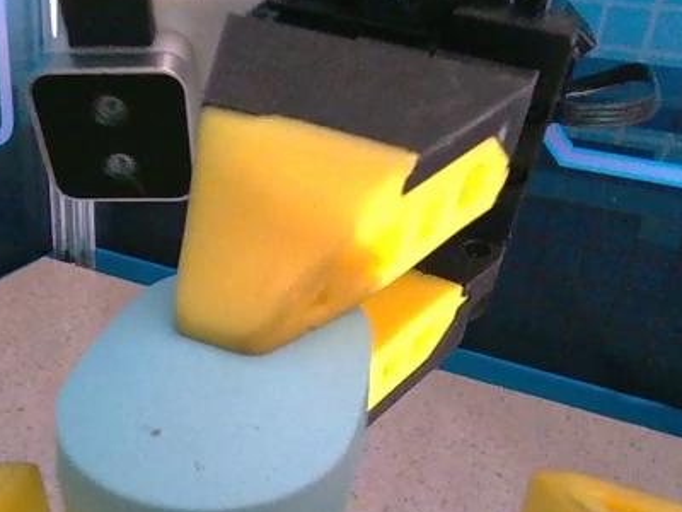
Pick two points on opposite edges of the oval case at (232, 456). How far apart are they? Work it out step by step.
Real span ≈ 3.5 cm
Endpoints: (57, 426), (353, 478)
Span in pixels = √((353 - 57)² + (478 - 426)²) = 301 px
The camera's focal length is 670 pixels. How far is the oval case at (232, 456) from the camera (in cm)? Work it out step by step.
Depth = focal length × real span / span in pixels = 670 × 3.5 / 301 = 7.8 cm
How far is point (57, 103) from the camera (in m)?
0.170
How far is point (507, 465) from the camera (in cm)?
51.4
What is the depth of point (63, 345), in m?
0.622
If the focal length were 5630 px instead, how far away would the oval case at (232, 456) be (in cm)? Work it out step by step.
Depth = focal length × real span / span in pixels = 5630 × 3.5 / 301 = 65.5 cm
